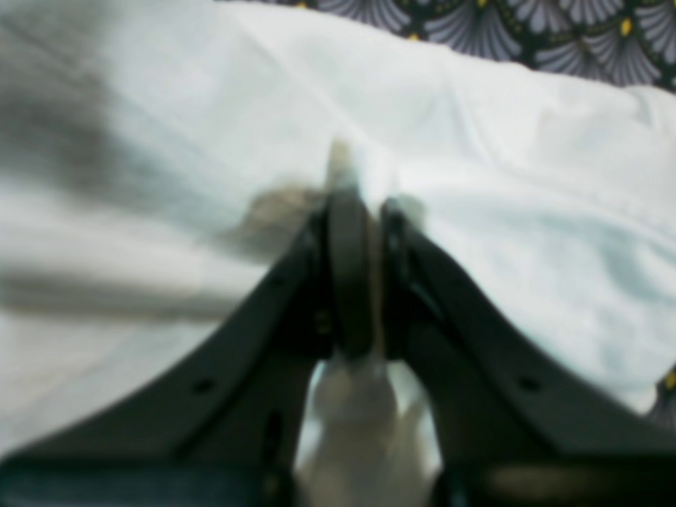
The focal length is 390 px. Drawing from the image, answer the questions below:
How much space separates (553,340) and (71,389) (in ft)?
0.456

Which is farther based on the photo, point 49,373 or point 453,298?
point 49,373

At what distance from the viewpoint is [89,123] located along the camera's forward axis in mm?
108

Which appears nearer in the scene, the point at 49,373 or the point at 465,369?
the point at 465,369

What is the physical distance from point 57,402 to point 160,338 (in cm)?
2.9

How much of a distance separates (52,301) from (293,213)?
0.068m

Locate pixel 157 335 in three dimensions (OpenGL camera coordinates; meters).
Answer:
(-0.050, -0.023, -0.111)

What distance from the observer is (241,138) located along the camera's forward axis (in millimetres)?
115

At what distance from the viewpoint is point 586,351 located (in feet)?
0.380

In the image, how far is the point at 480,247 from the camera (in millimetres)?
118

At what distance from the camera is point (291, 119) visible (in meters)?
0.117

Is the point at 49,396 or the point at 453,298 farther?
the point at 49,396

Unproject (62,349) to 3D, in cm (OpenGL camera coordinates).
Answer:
(-7.3, -2.6, -10.9)

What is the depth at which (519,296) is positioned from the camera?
0.118m

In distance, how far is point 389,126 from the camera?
0.390 ft

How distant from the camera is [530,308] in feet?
0.387

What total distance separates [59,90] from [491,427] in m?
0.129
